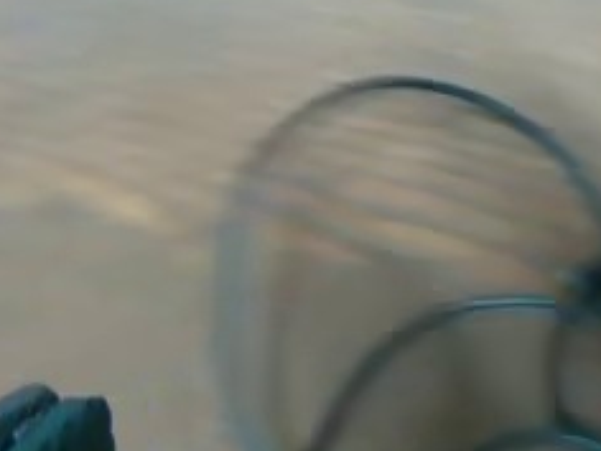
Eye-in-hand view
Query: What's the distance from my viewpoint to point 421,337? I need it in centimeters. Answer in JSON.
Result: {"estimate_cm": 30.6}
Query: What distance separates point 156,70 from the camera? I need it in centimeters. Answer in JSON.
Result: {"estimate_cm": 39.1}
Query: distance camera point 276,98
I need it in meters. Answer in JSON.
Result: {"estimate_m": 0.373}
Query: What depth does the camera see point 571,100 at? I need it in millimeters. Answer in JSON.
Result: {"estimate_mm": 352}
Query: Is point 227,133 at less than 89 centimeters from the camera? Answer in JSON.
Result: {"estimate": true}
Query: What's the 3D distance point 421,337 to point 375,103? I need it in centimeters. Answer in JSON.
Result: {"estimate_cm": 11.2}
